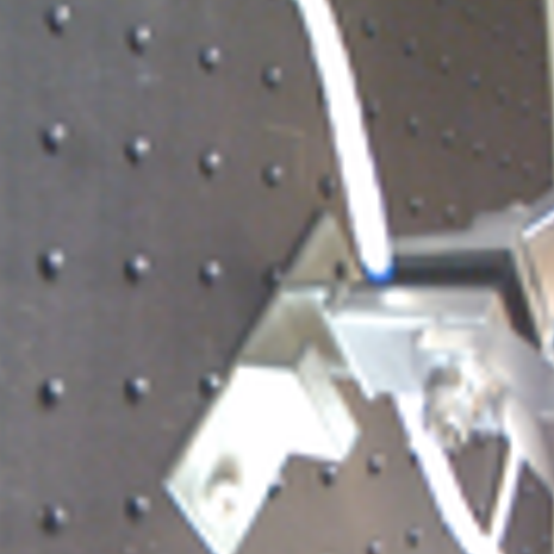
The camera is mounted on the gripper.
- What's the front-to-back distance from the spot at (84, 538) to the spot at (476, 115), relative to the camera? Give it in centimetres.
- 13.0 cm.
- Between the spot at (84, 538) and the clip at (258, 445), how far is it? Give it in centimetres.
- 5.8 cm.
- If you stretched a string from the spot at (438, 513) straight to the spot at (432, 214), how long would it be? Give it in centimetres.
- 9.3 cm.
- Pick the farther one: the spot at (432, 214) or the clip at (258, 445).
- The spot at (432, 214).
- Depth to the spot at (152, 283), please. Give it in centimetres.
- 18.0 cm.
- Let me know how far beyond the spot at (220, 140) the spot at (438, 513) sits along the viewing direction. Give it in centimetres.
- 6.7 cm.
